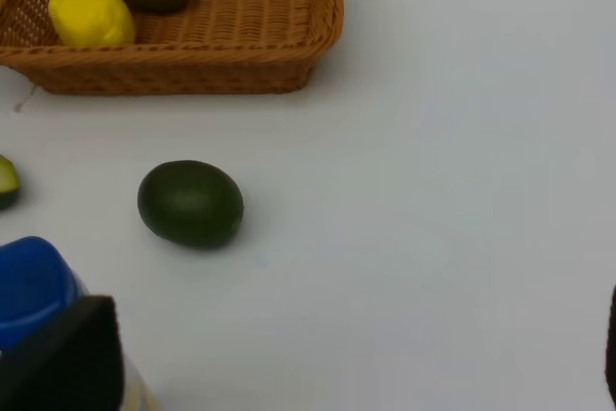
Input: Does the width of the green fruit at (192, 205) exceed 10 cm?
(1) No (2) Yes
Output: (1)
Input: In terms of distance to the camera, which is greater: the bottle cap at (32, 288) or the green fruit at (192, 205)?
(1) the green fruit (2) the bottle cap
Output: (1)
